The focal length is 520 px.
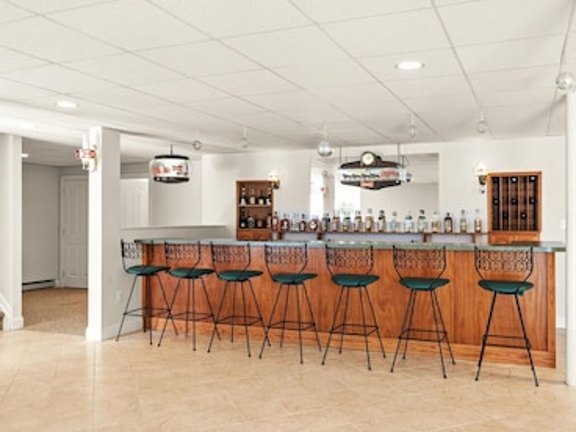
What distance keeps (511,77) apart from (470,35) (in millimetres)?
1117

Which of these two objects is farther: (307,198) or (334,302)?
(307,198)

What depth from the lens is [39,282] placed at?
10.7m

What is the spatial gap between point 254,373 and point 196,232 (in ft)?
13.2

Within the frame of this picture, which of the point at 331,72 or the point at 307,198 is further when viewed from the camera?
the point at 307,198

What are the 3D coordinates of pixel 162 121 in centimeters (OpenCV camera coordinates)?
(-140, -107, 605)

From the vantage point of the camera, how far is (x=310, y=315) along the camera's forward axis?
5.89 metres

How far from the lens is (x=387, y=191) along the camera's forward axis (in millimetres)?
14315

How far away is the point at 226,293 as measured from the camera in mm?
6349

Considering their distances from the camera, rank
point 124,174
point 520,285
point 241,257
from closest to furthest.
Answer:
1. point 520,285
2. point 241,257
3. point 124,174

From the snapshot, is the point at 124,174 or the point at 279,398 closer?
the point at 279,398

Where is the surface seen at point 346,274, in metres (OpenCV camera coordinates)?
(0.61, 0.60, 5.32)

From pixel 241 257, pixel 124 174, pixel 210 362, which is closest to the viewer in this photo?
pixel 210 362

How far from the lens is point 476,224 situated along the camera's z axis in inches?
289

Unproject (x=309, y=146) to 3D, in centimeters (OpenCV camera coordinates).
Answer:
(35, -107, 808)

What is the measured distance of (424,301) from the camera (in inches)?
210

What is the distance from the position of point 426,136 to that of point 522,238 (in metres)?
1.91

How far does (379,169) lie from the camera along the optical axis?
5685mm

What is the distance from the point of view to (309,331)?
5927 millimetres

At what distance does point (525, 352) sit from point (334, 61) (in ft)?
10.9

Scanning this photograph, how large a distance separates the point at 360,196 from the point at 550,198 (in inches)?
285

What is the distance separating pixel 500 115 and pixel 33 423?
5.01 m

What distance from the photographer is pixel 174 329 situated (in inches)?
263
